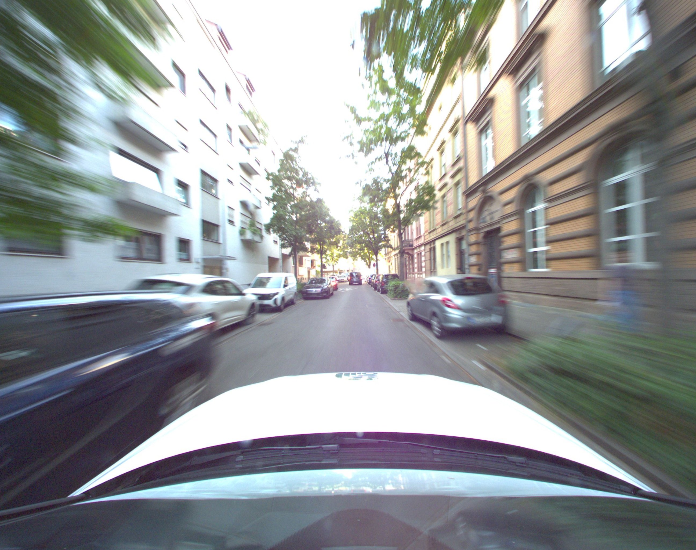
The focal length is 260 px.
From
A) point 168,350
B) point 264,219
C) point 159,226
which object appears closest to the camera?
point 168,350

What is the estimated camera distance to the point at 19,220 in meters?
3.70

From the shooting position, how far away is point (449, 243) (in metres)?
18.3

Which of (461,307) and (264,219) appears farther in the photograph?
(264,219)

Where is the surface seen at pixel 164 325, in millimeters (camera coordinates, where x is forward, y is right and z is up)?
(2638, -1908, -515)

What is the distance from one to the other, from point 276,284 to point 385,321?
7260mm

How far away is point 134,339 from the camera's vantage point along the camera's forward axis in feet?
7.48

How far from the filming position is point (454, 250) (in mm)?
17506

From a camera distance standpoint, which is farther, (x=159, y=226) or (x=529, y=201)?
(x=159, y=226)

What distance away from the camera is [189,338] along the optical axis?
2.90 m

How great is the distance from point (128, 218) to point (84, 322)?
401 inches

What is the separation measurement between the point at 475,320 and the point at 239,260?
56.3 feet

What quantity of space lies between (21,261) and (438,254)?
819 inches

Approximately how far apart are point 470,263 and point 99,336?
15538 mm

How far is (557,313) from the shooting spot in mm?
7667

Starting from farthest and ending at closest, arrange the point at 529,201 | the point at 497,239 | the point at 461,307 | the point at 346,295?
the point at 346,295, the point at 497,239, the point at 529,201, the point at 461,307

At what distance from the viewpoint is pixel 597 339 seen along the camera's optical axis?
257 cm

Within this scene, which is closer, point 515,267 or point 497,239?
point 515,267

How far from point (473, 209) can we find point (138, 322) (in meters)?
15.3

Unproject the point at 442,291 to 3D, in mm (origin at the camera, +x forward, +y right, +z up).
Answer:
(6107, 2102, -418)

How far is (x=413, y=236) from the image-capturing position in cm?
2920

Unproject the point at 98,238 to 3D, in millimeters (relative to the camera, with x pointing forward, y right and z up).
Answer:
(4151, -4053, 546)

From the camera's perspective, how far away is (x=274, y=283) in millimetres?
13765
